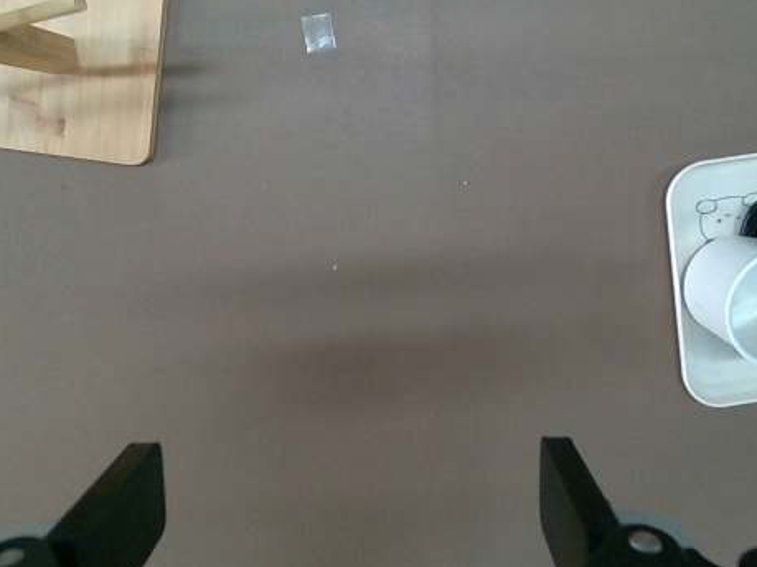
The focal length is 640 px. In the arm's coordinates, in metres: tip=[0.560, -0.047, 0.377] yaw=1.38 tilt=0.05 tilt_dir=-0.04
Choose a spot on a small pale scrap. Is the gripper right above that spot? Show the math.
Small pale scrap: pixel (319, 33)
Going straight down, the gripper lands at: (381, 226)
Error right in the image ≈ -0.047 m
Error up in the image ≈ 0.160 m
Image right, in the arm's axes = (cos(yaw), sin(yaw)) = (cos(1.38), sin(1.38)) = (0.190, 0.982)
Image up, in the arm's axes = (-sin(yaw), cos(yaw)) = (-0.982, 0.190)
Move = error right × image right + error up × image up = -0.047 × (0.190, 0.982) + 0.160 × (-0.982, 0.190) = (-0.166, -0.016) m
Target = tip + move = (0.560, -0.047) + (-0.166, -0.016) = (0.394, -0.063) m
Length of the move = √((-0.166)² + (-0.016)²) = 0.167 m
Lined up (within 0.02 m)? 0.167 ≥ 0.02, so no
